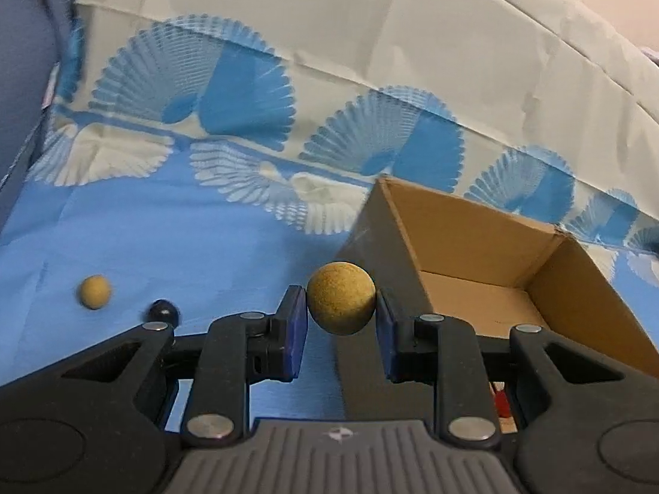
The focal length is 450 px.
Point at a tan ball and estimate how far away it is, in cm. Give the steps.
Pixel: (341, 290)
Endpoints: (341, 261), (341, 335)
Size in pixels = 335 - 261 = 74 px
True size: about 2.5 cm
Distance from the camera = focal length * true size / size in pixels = 450 * 2.5 / 74 = 15.2 cm
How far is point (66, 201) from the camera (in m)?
0.401
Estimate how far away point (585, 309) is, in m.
0.466
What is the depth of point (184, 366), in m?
0.089
